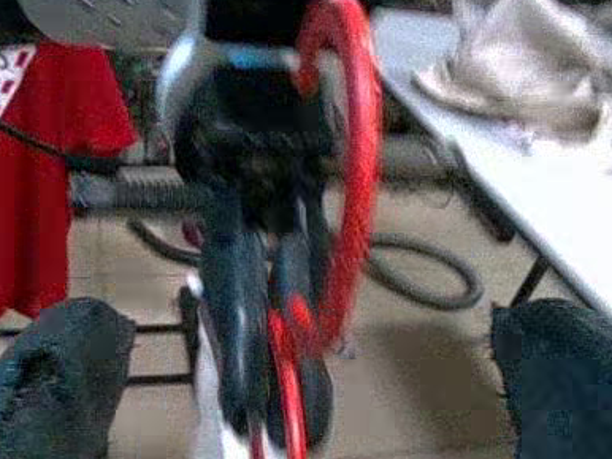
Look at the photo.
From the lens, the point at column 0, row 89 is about 83.4 centimeters away.
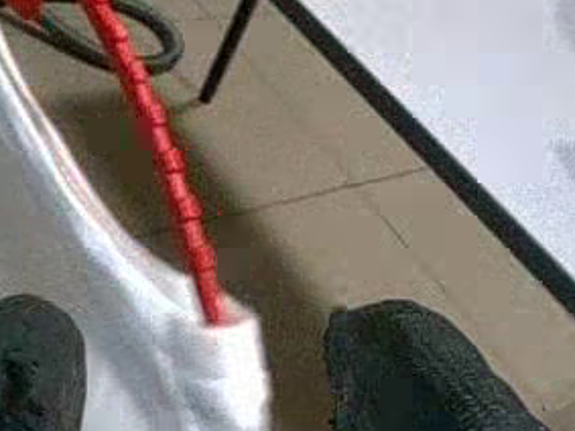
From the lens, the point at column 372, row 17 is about 55.2 centimeters away.
